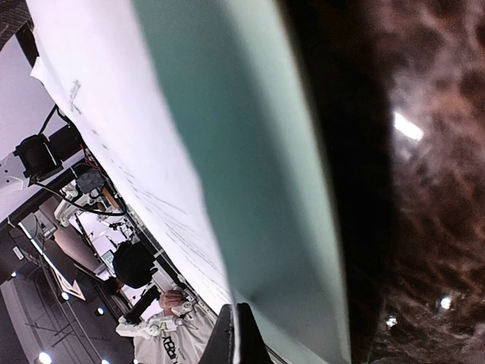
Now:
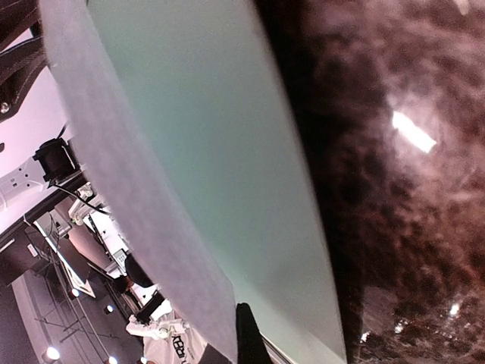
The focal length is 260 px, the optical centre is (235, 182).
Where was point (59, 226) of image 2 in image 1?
[44, 227]
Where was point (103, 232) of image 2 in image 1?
[91, 233]
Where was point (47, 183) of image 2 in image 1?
[27, 179]
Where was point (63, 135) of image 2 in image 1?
[44, 130]
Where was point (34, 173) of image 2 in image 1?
[14, 168]
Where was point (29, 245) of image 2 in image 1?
[15, 248]
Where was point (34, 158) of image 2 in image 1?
[14, 153]
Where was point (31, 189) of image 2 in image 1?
[11, 186]
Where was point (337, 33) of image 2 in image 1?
on the gripper
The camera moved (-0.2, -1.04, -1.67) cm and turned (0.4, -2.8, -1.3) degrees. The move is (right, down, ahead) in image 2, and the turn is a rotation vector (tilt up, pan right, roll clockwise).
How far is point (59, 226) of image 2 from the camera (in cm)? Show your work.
Same point in image 1: (44, 227)
Lens distortion: too large to triangulate
Estimated depth ≈ 86.8 cm
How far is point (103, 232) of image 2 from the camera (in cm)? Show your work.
Same point in image 1: (91, 233)
Lens distortion: too large to triangulate
Estimated depth ≈ 390.4 cm
